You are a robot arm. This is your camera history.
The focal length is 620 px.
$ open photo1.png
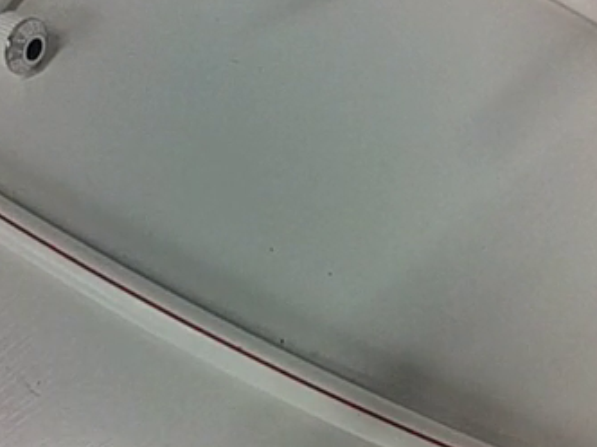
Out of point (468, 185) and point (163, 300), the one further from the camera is point (468, 185).
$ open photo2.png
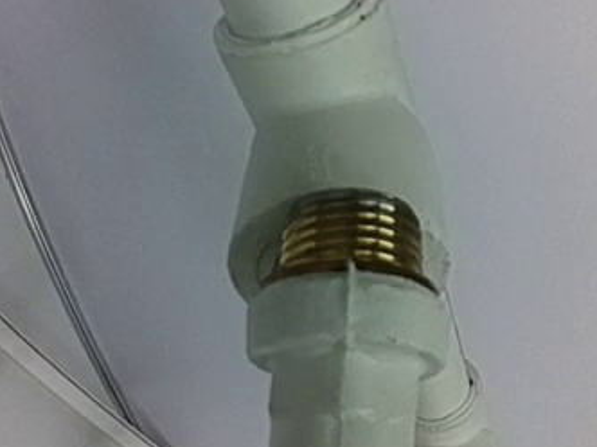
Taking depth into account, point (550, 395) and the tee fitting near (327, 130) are 66.1 cm apart.
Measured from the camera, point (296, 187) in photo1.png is 38.6 cm away.
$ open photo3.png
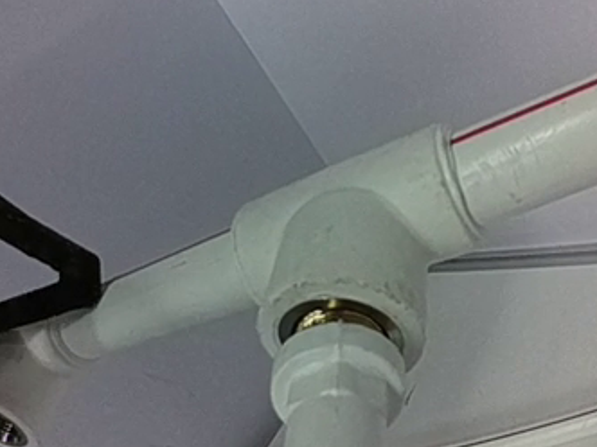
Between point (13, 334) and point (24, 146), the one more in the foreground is point (13, 334).
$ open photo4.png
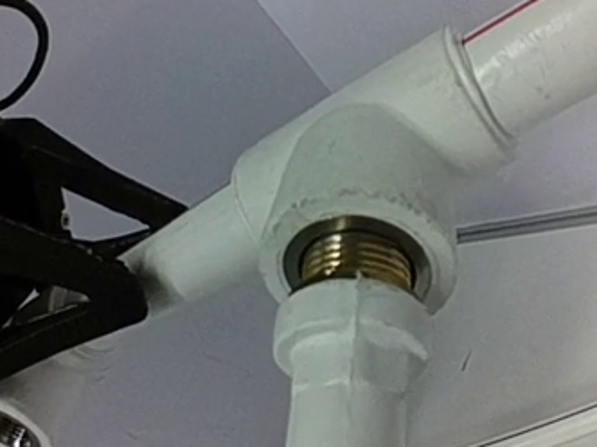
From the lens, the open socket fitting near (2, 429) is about 19.7 cm away.
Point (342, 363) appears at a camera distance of 9.9 cm.
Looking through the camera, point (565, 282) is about 61.1 cm away.
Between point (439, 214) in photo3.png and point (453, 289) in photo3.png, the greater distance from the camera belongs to point (453, 289) in photo3.png.
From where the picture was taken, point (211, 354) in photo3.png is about 67.8 cm away.
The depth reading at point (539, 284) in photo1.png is 38.5 cm.
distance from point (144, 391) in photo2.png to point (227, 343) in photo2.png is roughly 13.5 cm
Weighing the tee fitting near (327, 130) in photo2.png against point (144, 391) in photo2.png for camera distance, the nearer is the tee fitting near (327, 130) in photo2.png.
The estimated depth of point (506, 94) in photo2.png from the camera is 55.1 cm.
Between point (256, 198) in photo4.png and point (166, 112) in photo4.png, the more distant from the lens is point (166, 112) in photo4.png.
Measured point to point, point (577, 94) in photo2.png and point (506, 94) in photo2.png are 7.2 cm apart.
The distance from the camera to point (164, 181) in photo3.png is 65.3 cm.
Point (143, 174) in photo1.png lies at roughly 37.5 cm from the camera.
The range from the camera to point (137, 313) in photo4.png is 16.7 cm.
